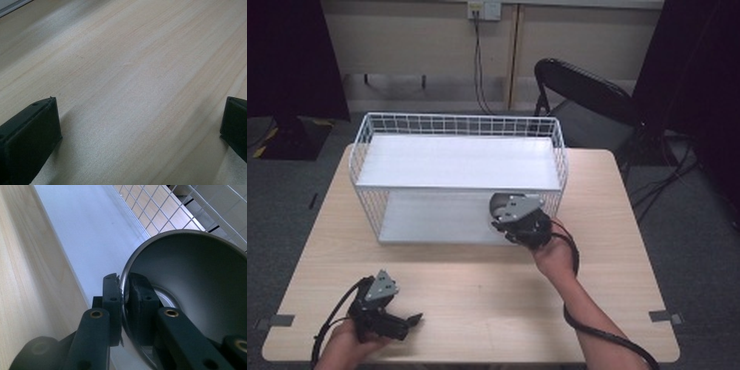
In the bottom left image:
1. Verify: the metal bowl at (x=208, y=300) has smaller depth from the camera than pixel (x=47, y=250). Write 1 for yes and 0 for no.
1
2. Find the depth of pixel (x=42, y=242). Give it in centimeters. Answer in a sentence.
Pixel (x=42, y=242) appears at a camera distance of 22.3 cm.
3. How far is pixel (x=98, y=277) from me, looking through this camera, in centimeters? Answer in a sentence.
Relative to the camera, pixel (x=98, y=277) sits at a depth of 21.0 cm.
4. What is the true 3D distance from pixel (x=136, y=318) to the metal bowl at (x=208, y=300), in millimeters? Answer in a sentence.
The 3D distance between pixel (x=136, y=318) and the metal bowl at (x=208, y=300) comes to 113 mm.
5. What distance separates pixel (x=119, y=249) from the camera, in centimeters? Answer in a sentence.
The distance between the lens and pixel (x=119, y=249) is 25.0 cm.
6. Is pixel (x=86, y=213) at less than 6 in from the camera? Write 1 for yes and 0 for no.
0
